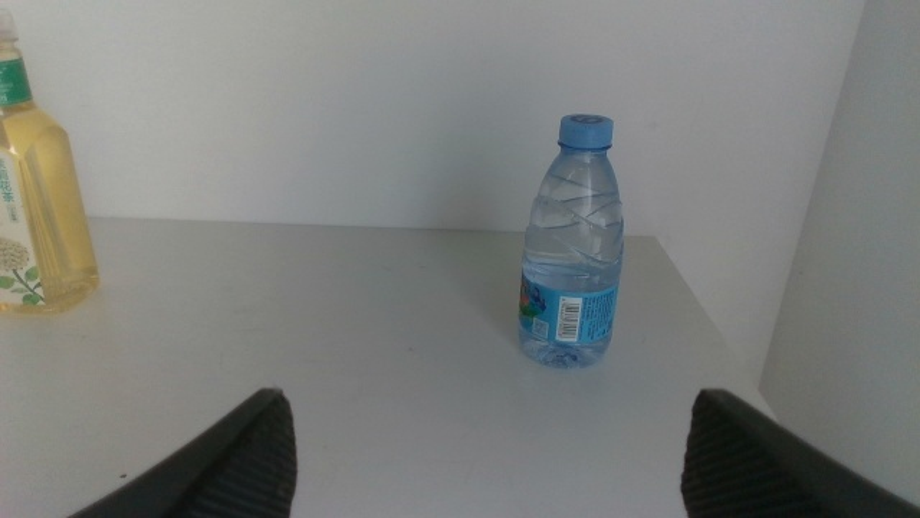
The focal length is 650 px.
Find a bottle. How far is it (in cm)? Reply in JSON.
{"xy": [572, 239], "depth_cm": 40.7}
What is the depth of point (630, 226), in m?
0.666
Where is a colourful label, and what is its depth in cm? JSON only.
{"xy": [567, 317], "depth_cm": 42.5}
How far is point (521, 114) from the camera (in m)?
0.610
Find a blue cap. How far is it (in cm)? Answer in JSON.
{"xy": [585, 130], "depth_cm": 38.4}
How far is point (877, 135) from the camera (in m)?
0.548
